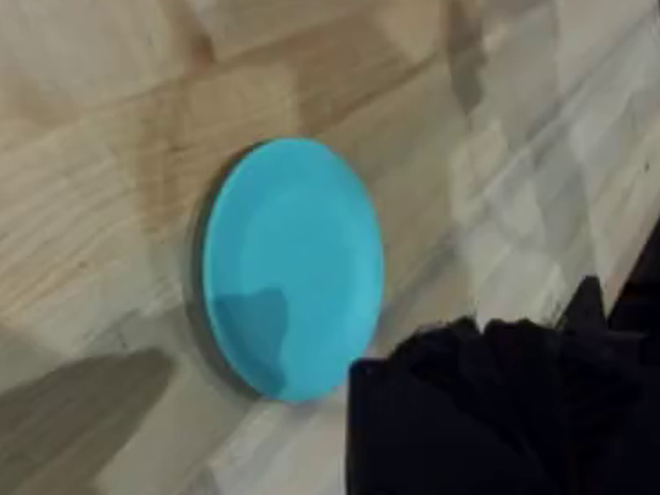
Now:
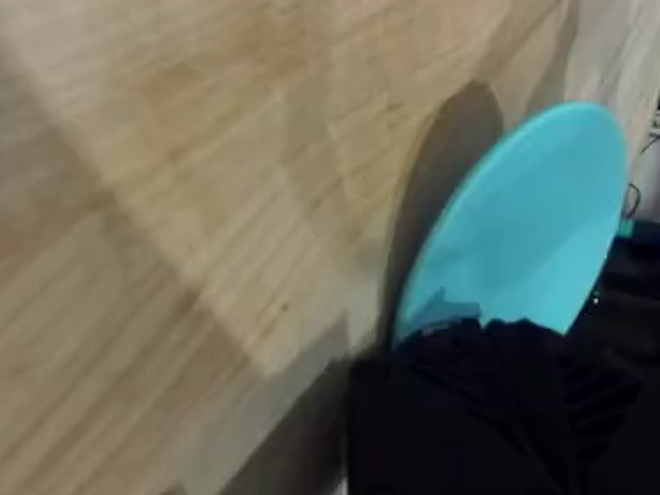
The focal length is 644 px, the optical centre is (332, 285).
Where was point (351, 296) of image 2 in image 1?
[161, 272]
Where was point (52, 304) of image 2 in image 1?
out of view
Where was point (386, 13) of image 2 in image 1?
[156, 91]
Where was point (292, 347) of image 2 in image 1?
[98, 294]
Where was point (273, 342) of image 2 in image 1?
[75, 285]
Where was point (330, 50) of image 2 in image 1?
[98, 112]
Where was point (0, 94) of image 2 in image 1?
out of view
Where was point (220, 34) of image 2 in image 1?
out of view
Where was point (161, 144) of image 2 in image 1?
out of view
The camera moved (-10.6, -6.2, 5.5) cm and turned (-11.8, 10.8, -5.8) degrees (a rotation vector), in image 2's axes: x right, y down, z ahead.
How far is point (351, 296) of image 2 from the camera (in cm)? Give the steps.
Same point in image 1: (161, 272)
Lens distortion: small
With the camera's turn undone = (161, 272) rotated by (11.8, -10.8, 5.8) degrees = (24, 105)
Parallax in x = 24 - 351 = -327 px
Pixels from centre = 24 - 332 = -308 px
Depth = (focal length * move right - pixels from centre * move ahead) / parallax = (644 * (-10.6) - (-308) * 5.5) / (-327) = (-6826.4 - (-1694)) / (-327) = -5132.4 / (-327) = 15.7 cm
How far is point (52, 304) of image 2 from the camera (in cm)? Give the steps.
Same point in image 1: out of view, so can't triangulate
Depth: about 8.1 cm
